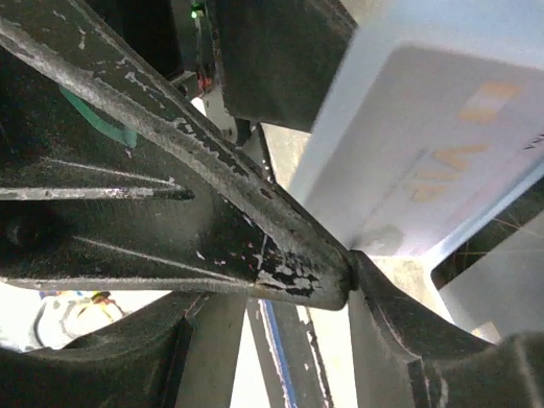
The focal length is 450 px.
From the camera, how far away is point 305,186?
0.402 feet

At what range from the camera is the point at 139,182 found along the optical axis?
90 mm

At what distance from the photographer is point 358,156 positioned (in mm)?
109

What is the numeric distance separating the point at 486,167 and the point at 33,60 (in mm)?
102

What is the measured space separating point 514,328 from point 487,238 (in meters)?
0.026

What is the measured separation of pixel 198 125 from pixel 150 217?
25 millimetres

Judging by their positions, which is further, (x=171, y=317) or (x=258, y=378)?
(x=258, y=378)

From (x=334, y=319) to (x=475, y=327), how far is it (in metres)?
0.123

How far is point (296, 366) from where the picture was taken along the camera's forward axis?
0.321 m

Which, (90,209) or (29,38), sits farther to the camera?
(90,209)

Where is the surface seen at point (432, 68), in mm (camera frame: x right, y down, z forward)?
(32, -27, 86)

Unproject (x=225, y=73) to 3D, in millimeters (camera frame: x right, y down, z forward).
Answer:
(-16, -46, 160)

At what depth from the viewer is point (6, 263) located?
0.107 metres

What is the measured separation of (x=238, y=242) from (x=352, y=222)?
0.186 feet

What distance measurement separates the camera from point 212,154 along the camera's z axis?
0.082 m

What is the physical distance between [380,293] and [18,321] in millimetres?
1155

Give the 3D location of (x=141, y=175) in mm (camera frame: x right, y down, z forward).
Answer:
(-25, -5, 90)

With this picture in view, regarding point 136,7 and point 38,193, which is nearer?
point 38,193

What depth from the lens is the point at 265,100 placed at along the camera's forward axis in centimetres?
15.5

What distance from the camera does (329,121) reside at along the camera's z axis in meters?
0.108

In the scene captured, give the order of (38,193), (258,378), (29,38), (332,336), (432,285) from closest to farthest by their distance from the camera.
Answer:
(29,38) < (38,193) < (432,285) < (332,336) < (258,378)

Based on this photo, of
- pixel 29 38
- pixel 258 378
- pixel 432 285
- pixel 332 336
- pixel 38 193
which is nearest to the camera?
pixel 29 38

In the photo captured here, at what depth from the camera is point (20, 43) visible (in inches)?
2.87
